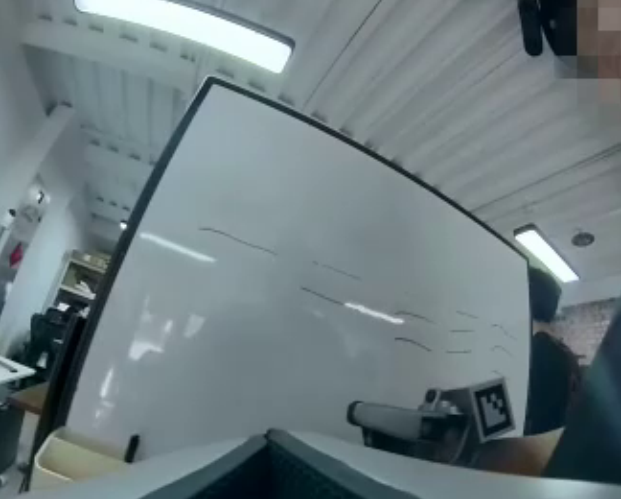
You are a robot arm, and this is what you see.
Find the distance between the point at [539, 235] and the camera. Measure in meters.
1.89 meters
Is the point at [50, 265] at less than 1.6 meters from the camera? True or false?
false
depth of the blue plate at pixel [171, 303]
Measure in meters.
I can't spot any blue plate.
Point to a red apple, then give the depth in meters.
I don't see the red apple anywhere in the frame.
